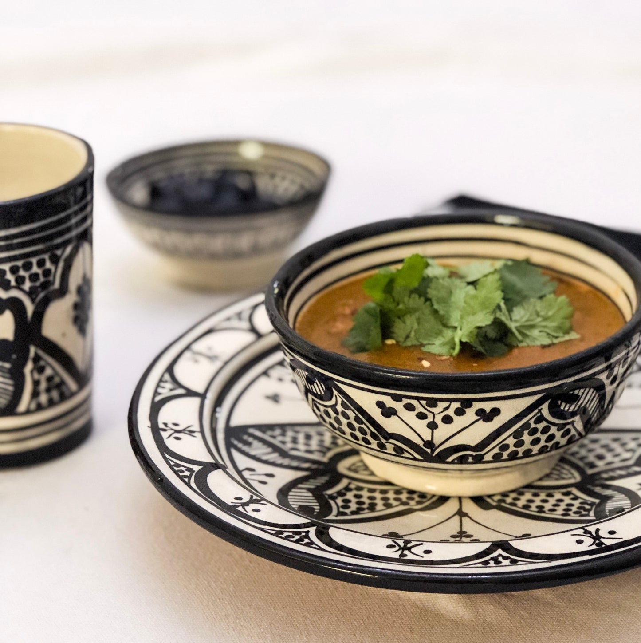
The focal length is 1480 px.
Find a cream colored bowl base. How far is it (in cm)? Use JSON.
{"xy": [461, 479], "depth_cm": 53.0}
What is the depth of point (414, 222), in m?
0.597
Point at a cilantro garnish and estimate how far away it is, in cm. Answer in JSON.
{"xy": [460, 309], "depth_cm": 53.9}
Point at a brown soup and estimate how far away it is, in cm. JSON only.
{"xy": [352, 296], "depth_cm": 58.1}
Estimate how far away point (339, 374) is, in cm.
50.5
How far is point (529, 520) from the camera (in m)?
0.517
